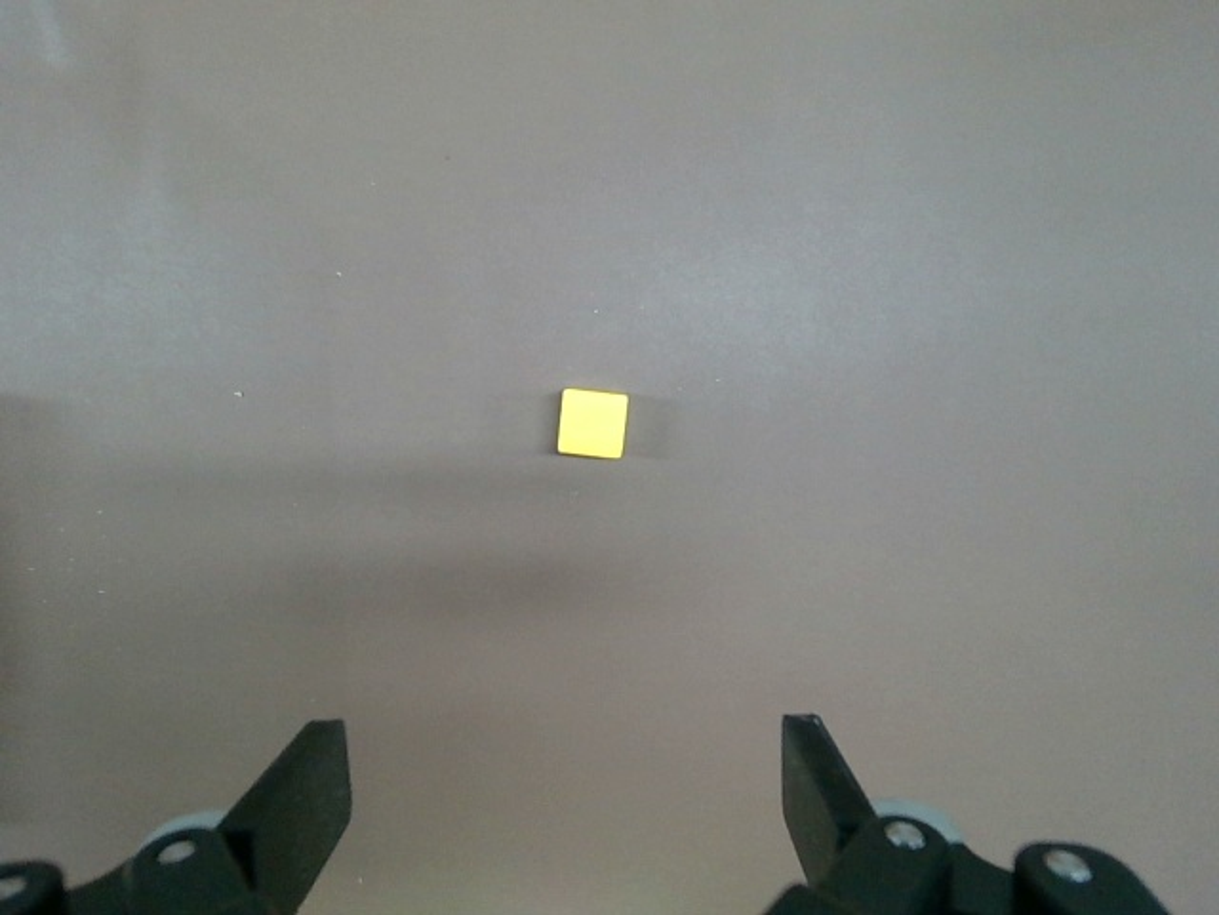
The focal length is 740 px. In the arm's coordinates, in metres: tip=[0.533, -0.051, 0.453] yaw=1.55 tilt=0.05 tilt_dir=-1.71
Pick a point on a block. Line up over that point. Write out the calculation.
Block: pixel (591, 414)
Going straight down, the gripper lands at: (620, 471)
Gap right in the picture ≈ -0.020 m
Gap up in the picture ≈ 0.050 m
Picture right, in the arm's axes = (cos(yaw), sin(yaw)) = (cos(1.55), sin(1.55)) = (0.021, 1.000)
Picture up, in the arm's axes = (-sin(yaw), cos(yaw)) = (-1.000, 0.021)
Move = gap right × picture right + gap up × picture up = -0.020 × (0.021, 1.000) + 0.050 × (-1.000, 0.021) = (-0.050, -0.019) m
Target = tip + move = (0.533, -0.051) + (-0.050, -0.019) = (0.483, -0.070) m
Distance to move = √((-0.050)² + (-0.019)²) = 0.053 m
Lined up already (within 0.02 m)? 0.053 ≥ 0.02, so no
